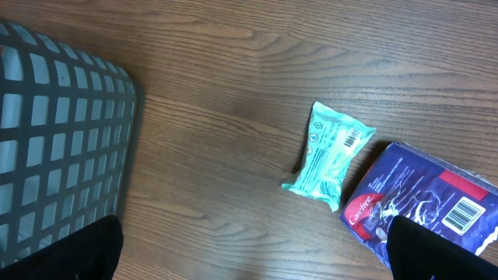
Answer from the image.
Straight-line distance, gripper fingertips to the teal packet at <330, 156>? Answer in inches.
10.1 inches
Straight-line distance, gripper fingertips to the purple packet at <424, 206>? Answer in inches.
9.2 inches
